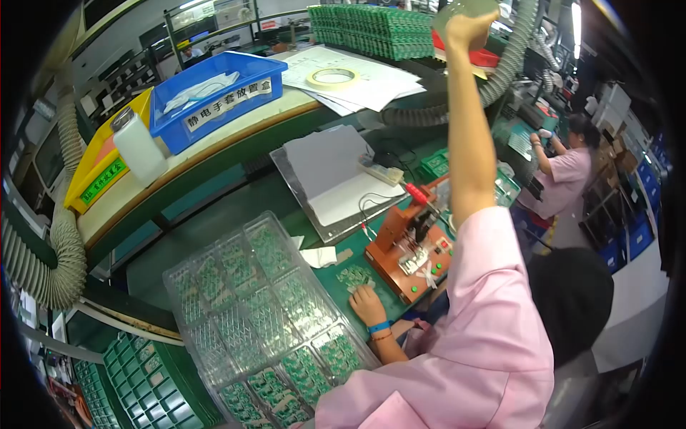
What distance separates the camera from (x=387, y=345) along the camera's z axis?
0.498m

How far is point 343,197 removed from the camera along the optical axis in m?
0.792

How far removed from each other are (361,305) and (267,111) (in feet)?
1.605

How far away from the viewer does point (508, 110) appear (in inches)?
48.56

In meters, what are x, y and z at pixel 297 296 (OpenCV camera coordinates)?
(-0.101, 0.185, 0.522)

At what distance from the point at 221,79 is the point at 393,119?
67.7 centimetres

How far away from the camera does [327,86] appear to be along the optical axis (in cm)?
35.3

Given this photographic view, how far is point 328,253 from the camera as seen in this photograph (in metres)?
0.695

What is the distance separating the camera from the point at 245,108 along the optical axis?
0.308 meters

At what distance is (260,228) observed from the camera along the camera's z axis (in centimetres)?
61.8

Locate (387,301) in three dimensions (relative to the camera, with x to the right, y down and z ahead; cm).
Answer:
(15.0, 24.6, 64.0)

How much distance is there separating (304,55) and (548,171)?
4.790ft

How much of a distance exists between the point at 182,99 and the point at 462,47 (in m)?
0.591

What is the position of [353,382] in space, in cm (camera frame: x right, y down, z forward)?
(1.8, 20.4, 22.6)

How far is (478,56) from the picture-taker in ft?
1.864

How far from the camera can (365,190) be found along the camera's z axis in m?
0.798

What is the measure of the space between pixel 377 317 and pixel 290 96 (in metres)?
0.540
